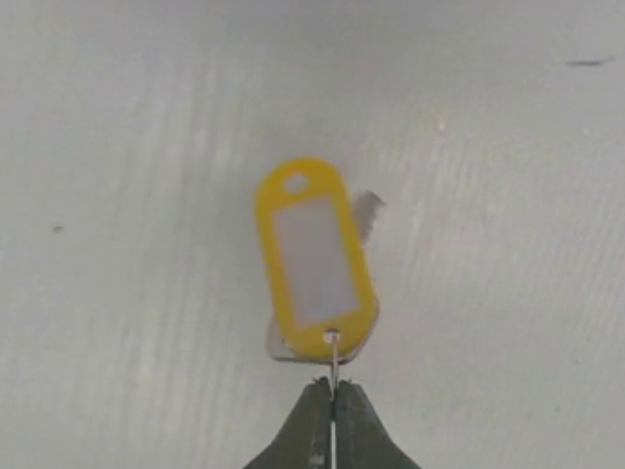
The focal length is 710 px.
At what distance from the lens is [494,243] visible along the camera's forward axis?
0.224 m

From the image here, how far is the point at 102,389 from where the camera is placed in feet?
0.739

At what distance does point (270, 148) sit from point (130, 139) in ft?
0.134

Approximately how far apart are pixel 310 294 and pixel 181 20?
100 mm

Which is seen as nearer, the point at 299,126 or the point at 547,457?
the point at 299,126

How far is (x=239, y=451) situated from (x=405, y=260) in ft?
0.274

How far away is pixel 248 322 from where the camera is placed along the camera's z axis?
224 millimetres

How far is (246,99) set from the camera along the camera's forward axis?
214mm

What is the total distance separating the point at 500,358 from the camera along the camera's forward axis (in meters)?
0.230

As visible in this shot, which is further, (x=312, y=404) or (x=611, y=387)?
(x=611, y=387)

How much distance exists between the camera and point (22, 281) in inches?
8.62

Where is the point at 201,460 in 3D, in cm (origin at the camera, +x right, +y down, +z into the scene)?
(-3.7, 7.5, 23.1)

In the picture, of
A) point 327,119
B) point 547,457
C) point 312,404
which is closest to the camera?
point 312,404

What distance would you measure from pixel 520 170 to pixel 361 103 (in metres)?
0.053

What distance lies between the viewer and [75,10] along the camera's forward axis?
208 millimetres

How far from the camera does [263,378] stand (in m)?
0.227

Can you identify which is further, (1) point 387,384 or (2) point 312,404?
(1) point 387,384

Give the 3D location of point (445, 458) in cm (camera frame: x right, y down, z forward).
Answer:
(4.6, 7.6, 23.5)

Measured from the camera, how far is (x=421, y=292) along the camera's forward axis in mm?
226

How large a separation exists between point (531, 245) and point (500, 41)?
63 millimetres

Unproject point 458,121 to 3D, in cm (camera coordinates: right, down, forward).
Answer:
(4.4, -3.4, 21.8)

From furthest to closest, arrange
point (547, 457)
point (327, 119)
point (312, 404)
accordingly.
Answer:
point (547, 457), point (327, 119), point (312, 404)

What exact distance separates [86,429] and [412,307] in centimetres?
11.3
